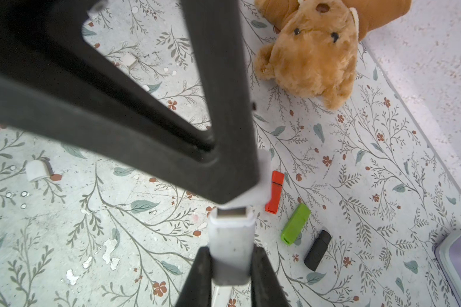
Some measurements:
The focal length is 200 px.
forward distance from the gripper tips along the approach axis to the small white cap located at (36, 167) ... 11 cm.
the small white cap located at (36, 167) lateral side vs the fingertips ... Left.
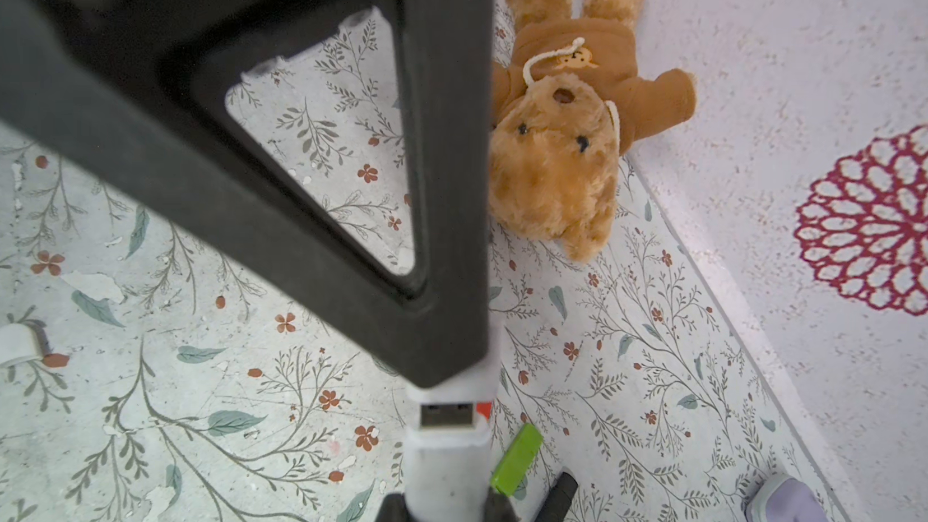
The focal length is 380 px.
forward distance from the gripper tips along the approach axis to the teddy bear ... 26 cm.
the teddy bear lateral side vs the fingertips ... Right.
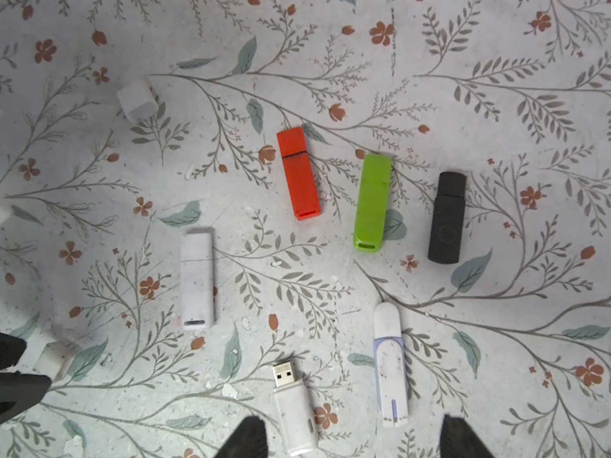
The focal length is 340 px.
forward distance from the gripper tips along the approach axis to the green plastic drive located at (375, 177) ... 15 cm.
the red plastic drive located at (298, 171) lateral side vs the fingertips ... Left.
